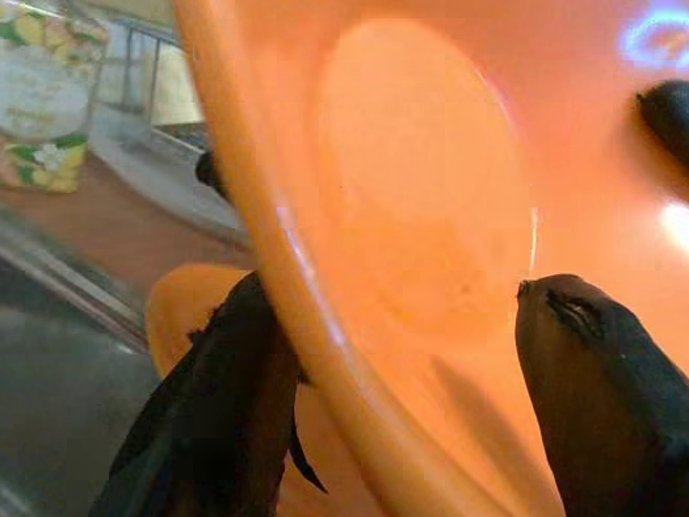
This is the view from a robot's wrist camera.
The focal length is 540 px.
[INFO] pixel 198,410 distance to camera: 2.5 in
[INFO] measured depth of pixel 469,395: 4.4 in
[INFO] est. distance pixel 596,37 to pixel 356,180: 4.3 in
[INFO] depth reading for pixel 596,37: 6.5 in
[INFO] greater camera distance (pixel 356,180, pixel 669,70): Pixel 669,70
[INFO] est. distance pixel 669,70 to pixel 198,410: 7.3 in
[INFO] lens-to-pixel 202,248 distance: 15.6 in
